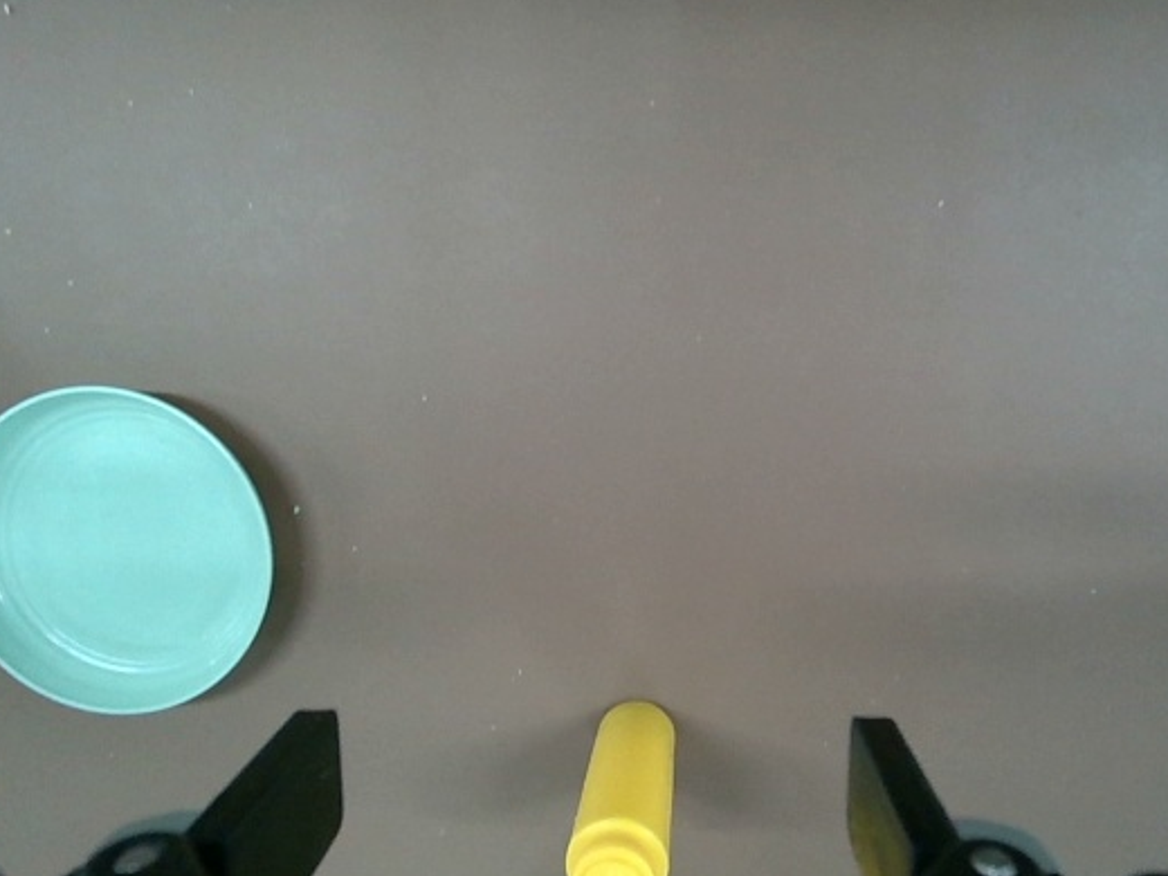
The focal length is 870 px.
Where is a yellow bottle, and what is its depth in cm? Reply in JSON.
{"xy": [616, 863], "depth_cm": 38.4}
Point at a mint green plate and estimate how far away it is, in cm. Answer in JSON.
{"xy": [102, 533], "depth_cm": 52.8}
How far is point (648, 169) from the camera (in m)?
0.49
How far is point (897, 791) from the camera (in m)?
0.12
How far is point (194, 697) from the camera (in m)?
0.52
